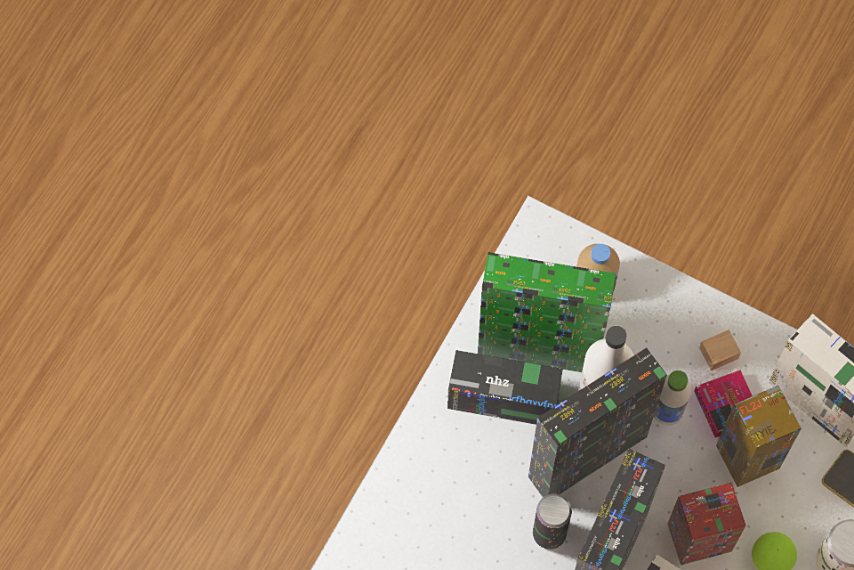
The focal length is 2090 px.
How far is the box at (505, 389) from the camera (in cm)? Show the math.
Real size: about 16.7 cm
Endpoints: (450, 379), (556, 398)
Size in pixels = sqrt((556 - 450)^2 + (398 - 379)^2) = 108 px
Depth = focal length * real size / size in pixels = 2090 * 16.7 / 108 = 323.2 cm
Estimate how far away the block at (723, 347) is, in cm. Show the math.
Real size: about 5.5 cm
Endpoints: (705, 357), (735, 342)
Size in pixels = sqrt((735 - 705)^2 + (357 - 342)^2) = 34 px
Depth = focal length * real size / size in pixels = 2090 * 5.5 / 34 = 338.1 cm
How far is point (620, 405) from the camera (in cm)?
301.9
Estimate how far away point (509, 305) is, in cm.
313.9
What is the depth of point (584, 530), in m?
3.257
